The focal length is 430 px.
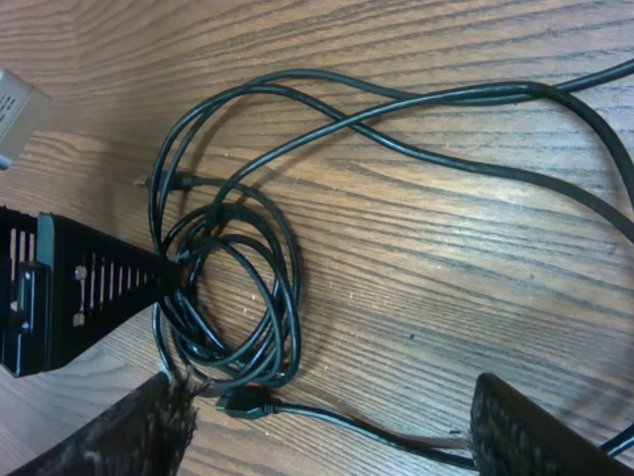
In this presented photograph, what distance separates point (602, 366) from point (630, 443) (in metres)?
0.03

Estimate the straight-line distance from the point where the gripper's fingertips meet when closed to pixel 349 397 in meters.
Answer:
0.14

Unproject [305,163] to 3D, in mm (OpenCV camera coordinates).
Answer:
(-6, -41, 234)

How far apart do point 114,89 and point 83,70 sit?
0.04 metres

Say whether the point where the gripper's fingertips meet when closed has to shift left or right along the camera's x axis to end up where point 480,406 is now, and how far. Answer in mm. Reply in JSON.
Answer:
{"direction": "right", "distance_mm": 30}

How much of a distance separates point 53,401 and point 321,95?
0.35 metres

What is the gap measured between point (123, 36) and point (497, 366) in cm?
32.7

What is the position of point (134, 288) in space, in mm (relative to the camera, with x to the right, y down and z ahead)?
(-94, 26, 226)

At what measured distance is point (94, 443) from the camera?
0.06 m

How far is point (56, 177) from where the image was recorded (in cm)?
36.6

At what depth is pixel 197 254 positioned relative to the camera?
0.886 feet

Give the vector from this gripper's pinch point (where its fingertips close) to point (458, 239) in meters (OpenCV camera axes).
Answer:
(0.060, -0.033, 0.097)

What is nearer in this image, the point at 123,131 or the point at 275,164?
the point at 275,164

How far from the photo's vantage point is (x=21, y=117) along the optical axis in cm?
20.6

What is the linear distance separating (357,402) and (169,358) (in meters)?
0.14

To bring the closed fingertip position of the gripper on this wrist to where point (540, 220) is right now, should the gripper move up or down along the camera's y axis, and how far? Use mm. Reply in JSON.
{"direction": "up", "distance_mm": 42}

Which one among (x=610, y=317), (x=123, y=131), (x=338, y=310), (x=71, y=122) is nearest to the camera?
(x=610, y=317)

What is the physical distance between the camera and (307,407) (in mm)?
233

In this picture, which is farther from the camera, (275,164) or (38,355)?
(275,164)

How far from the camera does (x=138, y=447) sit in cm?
6.9

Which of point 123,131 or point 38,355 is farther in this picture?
point 123,131

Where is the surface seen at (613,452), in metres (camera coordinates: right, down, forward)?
(0.111, 0.081, 0.154)

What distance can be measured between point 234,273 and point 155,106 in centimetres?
13.2

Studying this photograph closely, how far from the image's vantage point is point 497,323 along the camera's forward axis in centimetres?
18.4

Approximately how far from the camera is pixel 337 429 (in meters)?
0.23

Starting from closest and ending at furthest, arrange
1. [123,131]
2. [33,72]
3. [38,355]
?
[38,355]
[123,131]
[33,72]

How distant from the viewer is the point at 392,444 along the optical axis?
209mm
